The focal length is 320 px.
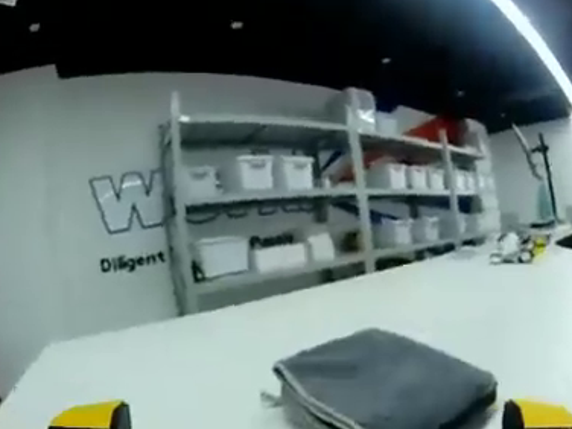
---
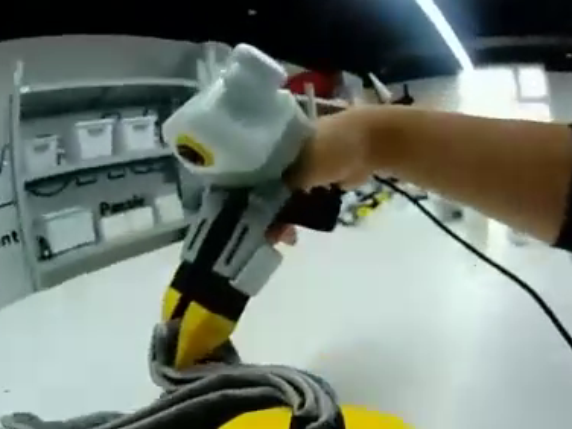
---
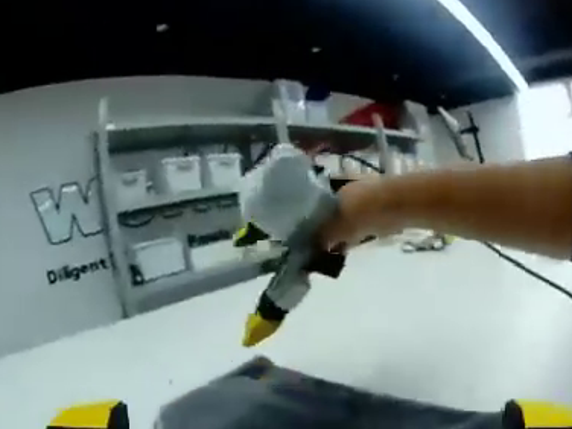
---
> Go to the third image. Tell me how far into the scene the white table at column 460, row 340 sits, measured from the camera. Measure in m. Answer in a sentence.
Its depth is about 0.38 m.
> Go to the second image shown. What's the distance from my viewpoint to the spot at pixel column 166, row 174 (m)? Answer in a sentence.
It's 2.94 m away.
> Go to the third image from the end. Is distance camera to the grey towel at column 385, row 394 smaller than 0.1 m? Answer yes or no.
no
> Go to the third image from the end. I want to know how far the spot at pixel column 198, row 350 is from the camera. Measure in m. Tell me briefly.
0.56 m.
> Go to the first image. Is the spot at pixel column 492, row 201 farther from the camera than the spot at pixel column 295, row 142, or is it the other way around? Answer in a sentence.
I think the spot at pixel column 492, row 201.
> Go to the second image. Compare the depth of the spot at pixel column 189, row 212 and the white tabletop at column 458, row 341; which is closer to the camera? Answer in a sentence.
The white tabletop at column 458, row 341 is the nearer one.
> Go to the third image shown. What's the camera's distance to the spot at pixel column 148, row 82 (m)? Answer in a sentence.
That's 2.71 m.
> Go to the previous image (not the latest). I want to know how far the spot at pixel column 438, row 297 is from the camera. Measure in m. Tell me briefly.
About 0.41 m.
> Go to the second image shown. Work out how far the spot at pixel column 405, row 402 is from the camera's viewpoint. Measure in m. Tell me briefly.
Close to 0.22 m.
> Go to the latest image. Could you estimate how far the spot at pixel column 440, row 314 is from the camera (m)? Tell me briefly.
About 0.49 m from the camera.
